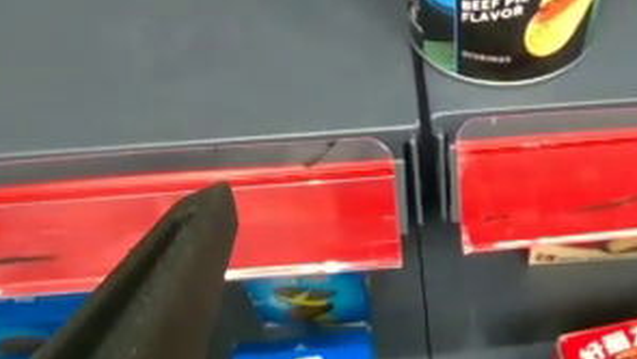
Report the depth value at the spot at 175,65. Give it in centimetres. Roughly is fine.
Approximately 25 centimetres.
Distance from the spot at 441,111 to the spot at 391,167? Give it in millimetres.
It comes to 24 millimetres.
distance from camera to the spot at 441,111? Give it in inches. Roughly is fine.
Estimated at 9 inches.
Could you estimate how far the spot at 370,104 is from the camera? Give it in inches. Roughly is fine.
Looks like 9 inches.
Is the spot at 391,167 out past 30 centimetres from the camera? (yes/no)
no
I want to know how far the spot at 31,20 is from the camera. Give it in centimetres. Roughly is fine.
28 centimetres.
